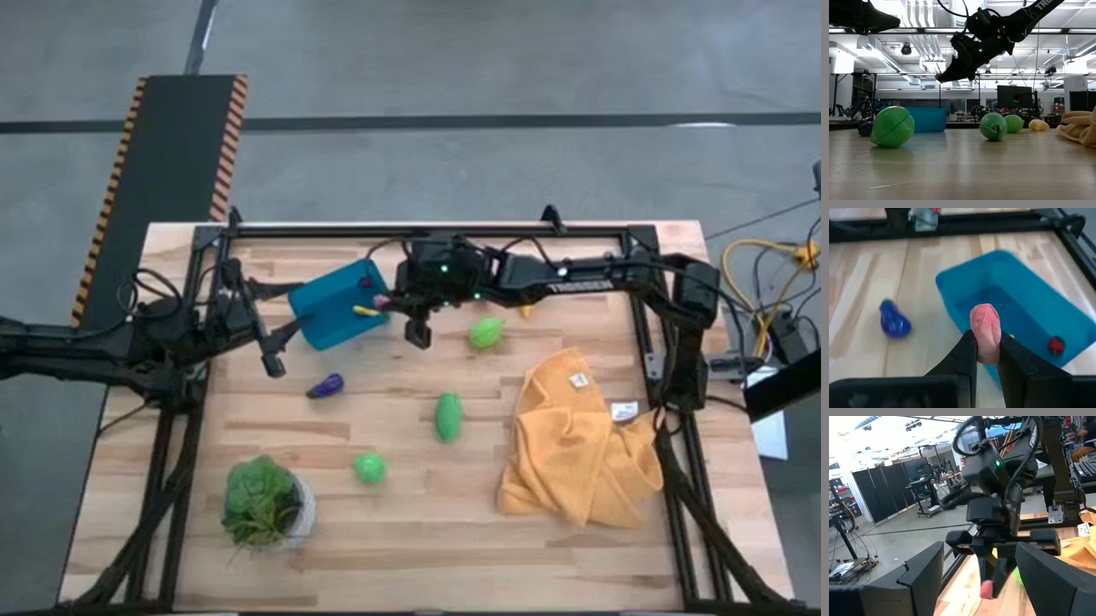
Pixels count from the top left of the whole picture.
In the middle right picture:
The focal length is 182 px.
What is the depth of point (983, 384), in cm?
22.8
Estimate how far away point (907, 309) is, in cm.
29.8
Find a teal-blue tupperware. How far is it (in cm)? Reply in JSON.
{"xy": [1029, 313], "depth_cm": 29.1}
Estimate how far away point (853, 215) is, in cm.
47.2
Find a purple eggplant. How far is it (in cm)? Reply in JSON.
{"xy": [895, 320], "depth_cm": 25.1}
